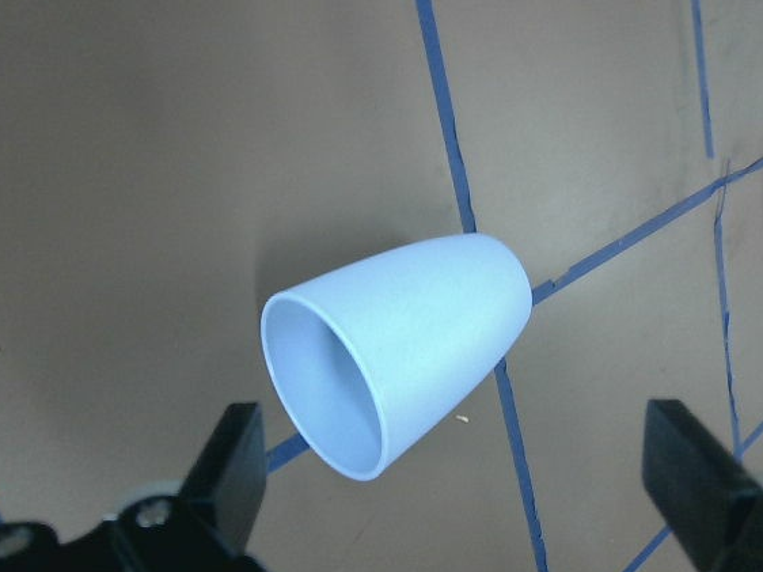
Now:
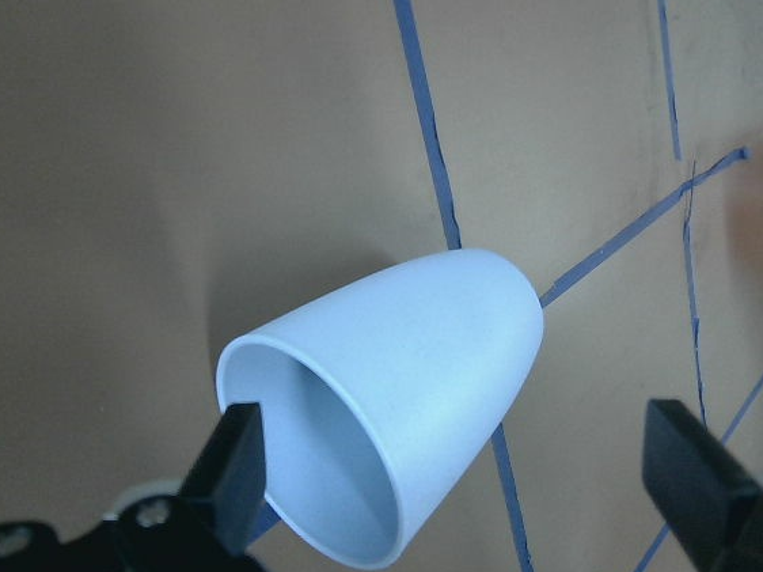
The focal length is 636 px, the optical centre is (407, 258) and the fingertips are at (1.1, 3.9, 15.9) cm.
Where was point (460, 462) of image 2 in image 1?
[441, 403]
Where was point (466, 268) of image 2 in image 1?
[463, 250]
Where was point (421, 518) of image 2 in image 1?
[407, 441]
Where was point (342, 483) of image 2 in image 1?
[353, 412]
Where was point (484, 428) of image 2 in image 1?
[464, 378]
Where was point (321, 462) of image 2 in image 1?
[336, 395]
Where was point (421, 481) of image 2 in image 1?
[404, 412]
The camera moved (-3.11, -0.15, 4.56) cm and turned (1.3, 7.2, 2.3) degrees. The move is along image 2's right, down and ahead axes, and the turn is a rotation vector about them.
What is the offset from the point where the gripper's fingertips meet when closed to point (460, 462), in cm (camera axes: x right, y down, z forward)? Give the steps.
Same point in image 1: (441, 403)
Lens distortion: small
Without the rotation = (441, 403) rotated by (-1.3, -7.2, -2.3) degrees = (367, 418)
Disparity in x = 367 − 460 = -93 px
Pixels from centre = 367 − 407 = -40 px
Depth = (focal length × move right − pixels from centre × move ahead) ÷ disparity = (636 × (-3.11) − (-40) × 4.56) ÷ (-93) = (-1977.96 − (-182.4)) ÷ (-93) = -1795.56 ÷ (-93) = 19.3 cm
Right of the camera = (x − centre x) × depth ÷ focal length = (460 − 407) × 19.3 ÷ 636 = 1.6 cm
Down from the camera = (y − centre y) × depth ÷ focal length = (462 − 258) × 19.3 ÷ 636 = 6.2 cm
Offset = (right, down, depth) − fingertips = (1.6, 6.2, 19.3) − (1.1, 3.9, 15.9) = (0.5, 2.3, 3.4) cm
Between the fingers? no
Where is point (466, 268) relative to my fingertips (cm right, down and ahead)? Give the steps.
Same point in image 1: (463, 250)
Lens distortion: small
Without the rotation = (463, 250) rotated by (-1.3, -7.2, -2.3) degrees = (383, 264)
Disparity in x = 383 − 466 = -83 px
Pixels from centre = 383 − 407 = -24 px
Depth = (focal length × move right − pixels from centre × move ahead) ÷ disparity = (636 × (-3.11) − (-24) × 4.56) ÷ (-83) = (-1977.96 − (-109.44)) ÷ (-83) = -1868.52 ÷ (-83) = 22.5 cm
Right of the camera = (x − centre x) × depth ÷ focal length = (466 − 407) × 22.5 ÷ 636 = 2.1 cm
Down from the camera = (y − centre y) × depth ÷ focal length = (268 − 258) × 22.5 ÷ 636 = 0.4 cm
Offset = (right, down, depth) − fingertips = (2.1, 0.4, 22.5) − (1.1, 3.9, 15.9) = (1.0, -3.5, 6.6) cm
Between the fingers? no
